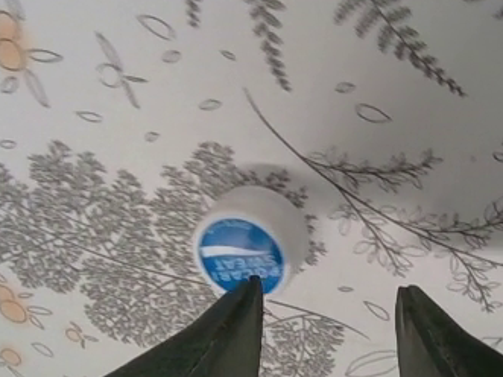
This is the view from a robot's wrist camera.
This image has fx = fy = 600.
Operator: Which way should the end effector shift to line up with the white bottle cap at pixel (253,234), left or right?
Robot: left
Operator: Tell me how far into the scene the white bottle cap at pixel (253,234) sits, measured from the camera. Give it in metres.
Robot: around 0.156m
